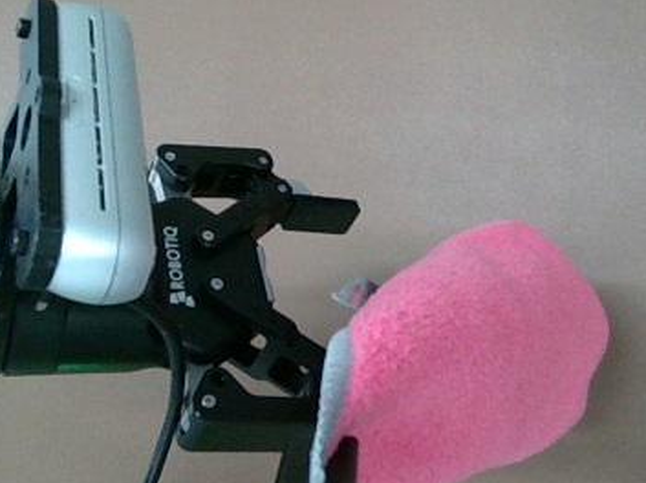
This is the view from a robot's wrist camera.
### Relative to the camera, is the point at [253, 178] nearer than the pink lobe located at [469, 377]? Answer yes or no.
No.

### I need the actual distance from the point at [491, 171] to the pink lobe located at [469, 377], not the on-screen one. Report lengths in mm.
About 350 millimetres.

### Tell me the distance between the camera and the point at [147, 227]. Report lengths in mm.
About 277 millimetres.

### Which of the point at [301, 337] and the point at [326, 421] is at the greater distance from the camera?
The point at [301, 337].

### What depth would a depth sensor at the camera report for the point at [8, 286]? Report lengths in mm.
About 289 millimetres.

